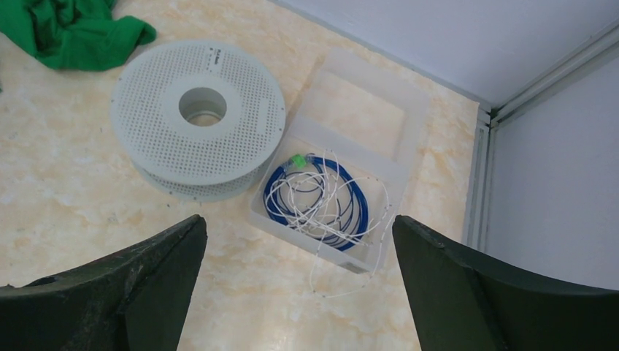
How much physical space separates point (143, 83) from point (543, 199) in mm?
569

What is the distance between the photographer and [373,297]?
410 millimetres

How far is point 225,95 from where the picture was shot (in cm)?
38.7

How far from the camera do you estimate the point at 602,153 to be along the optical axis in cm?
40.9

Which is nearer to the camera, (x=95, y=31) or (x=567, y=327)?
(x=567, y=327)

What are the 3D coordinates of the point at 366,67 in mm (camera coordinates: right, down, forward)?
(100, -192, 551)

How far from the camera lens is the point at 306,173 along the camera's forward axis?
1.447ft

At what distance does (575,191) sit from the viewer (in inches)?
16.64

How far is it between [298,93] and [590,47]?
1.453 ft

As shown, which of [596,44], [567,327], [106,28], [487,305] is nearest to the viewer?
[567,327]

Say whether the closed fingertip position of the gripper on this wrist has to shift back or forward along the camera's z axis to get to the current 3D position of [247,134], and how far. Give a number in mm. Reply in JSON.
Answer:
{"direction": "forward", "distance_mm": 226}

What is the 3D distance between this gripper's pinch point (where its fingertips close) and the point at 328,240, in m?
0.28

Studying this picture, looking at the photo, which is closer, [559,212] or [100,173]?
[100,173]

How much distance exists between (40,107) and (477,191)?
65.0 centimetres

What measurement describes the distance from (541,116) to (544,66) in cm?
8.5

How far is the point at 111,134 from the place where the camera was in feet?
1.31

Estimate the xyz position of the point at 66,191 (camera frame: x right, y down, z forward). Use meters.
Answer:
(-0.284, 0.017, 0.364)

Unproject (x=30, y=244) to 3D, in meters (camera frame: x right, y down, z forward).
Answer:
(-0.302, 0.072, 0.337)

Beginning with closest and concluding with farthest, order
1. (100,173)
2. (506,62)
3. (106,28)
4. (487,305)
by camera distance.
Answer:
(487,305) < (100,173) < (106,28) < (506,62)

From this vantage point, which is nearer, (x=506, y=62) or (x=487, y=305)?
(x=487, y=305)

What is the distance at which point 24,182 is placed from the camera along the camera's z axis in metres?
0.36

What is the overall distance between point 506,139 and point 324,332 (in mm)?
492

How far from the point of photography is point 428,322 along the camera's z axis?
4.31 inches

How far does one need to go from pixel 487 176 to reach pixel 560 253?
0.626 feet

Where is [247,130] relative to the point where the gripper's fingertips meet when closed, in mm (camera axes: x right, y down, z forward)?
(-70, -77, 228)

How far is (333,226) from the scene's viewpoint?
425mm

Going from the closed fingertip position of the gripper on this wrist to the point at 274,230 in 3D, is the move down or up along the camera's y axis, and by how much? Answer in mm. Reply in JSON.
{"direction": "down", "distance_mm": 44}
